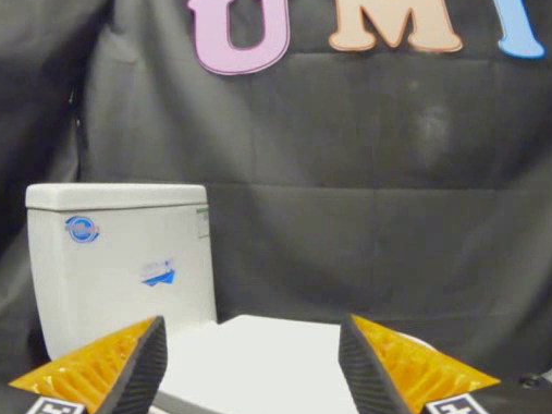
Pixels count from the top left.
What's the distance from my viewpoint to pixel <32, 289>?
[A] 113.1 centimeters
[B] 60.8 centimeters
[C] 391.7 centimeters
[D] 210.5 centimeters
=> B
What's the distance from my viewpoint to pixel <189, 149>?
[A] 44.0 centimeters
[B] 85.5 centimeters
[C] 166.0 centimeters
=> B
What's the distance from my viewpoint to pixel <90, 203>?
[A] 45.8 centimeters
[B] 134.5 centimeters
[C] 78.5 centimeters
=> A
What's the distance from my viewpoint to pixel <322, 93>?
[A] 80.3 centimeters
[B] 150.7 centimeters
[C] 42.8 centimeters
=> A
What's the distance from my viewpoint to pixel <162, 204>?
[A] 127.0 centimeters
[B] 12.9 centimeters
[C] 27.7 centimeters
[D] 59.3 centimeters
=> D
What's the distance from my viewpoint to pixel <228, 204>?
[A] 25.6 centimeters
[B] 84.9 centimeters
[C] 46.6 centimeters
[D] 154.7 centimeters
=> B
